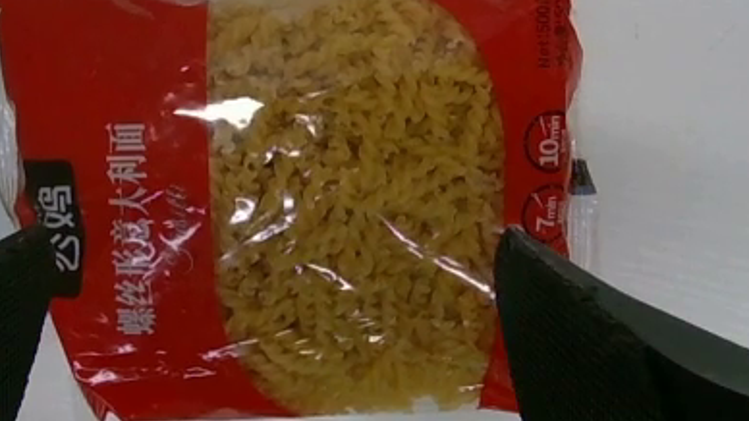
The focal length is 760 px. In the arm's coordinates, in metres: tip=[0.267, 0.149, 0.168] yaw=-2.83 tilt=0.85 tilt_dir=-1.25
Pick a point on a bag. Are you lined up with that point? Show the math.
Bag: at (275, 176)
Going straight down, the gripper lands at: (285, 192)
Error right in the picture ≈ -0.004 m
Error up in the picture ≈ 0.005 m
Picture right, in the arm's axes = (cos(yaw), sin(yaw)) = (cos(-2.83), sin(-2.83)) = (-0.952, -0.307)
Picture up, in the arm's axes = (-sin(yaw), cos(yaw)) = (0.307, -0.952)
Move = error right × picture right + error up × picture up = -0.004 × (-0.952, -0.307) + 0.005 × (0.307, -0.952) = (0.005, -0.004) m
New position = tip + move = (0.267, 0.149) + (0.005, -0.004) = (0.272, 0.145) m
Distance to move = √(0.005² + (-0.004)²) = 0.006 m
Lined up (within 0.02 m)? 0.006 < 0.02, so yes
